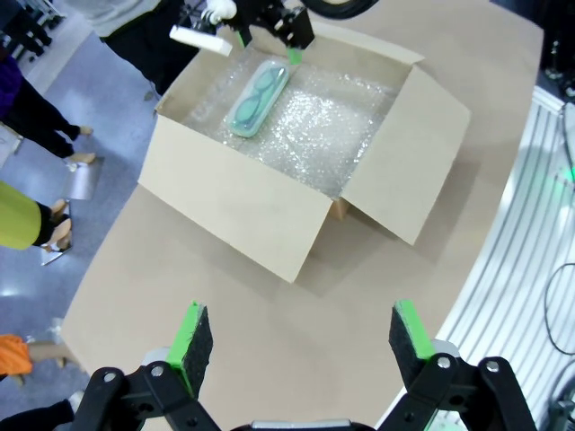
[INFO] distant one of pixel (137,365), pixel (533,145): Pixel (533,145)
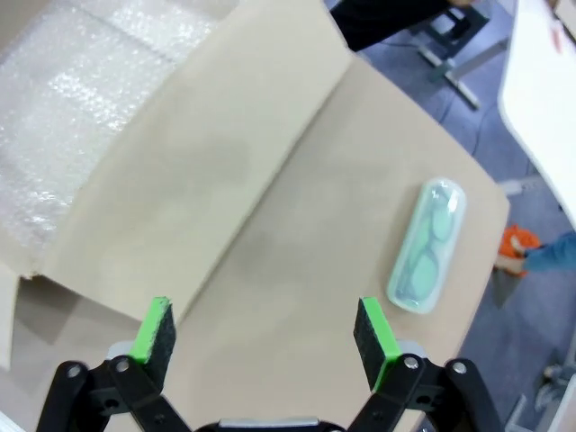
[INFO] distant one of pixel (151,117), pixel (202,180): Pixel (202,180)
